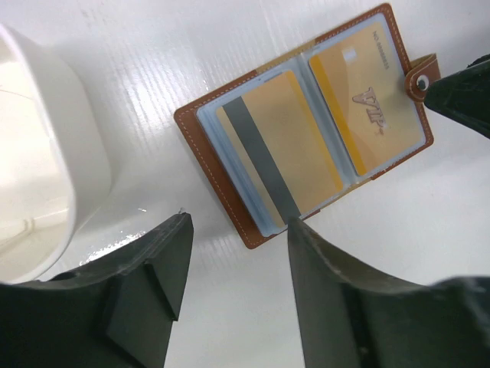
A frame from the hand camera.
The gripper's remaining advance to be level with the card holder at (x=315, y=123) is 69mm.
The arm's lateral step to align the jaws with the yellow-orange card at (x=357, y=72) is 76mm to the right.
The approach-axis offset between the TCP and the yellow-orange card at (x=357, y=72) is 95mm.
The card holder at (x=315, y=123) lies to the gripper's right.
